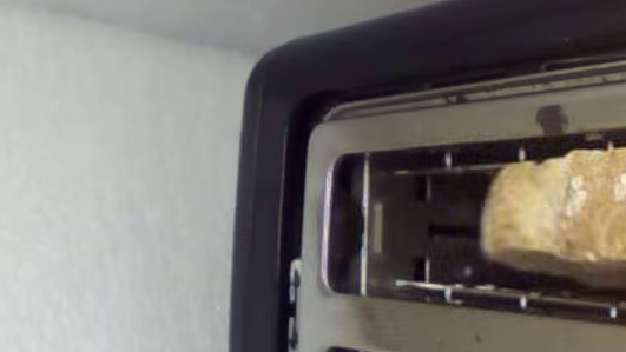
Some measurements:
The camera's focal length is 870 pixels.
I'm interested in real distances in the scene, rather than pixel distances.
**Question:** Distance between point (x=179, y=20) and point (x=40, y=232) please
**Answer:** I get 17.3 cm.

**Question:** Need depth of point (x=40, y=232) from the camera.
**Answer:** Approximately 44.8 cm.

**Question:** Which is the far one, point (x=24, y=349) or point (x=24, y=48)?
**Answer:** The more distant is point (x=24, y=48).

**Question:** Guess how far point (x=103, y=144) is from the lens.
**Answer:** It's roughly 49.7 cm from the lens.

**Question:** What's the depth to point (x=166, y=47)?
**Answer:** It's about 55.7 cm away.

**Question:** Checking: how far is point (x=217, y=39) from point (x=103, y=144)?
**Answer:** About 12.3 cm, straight-line.

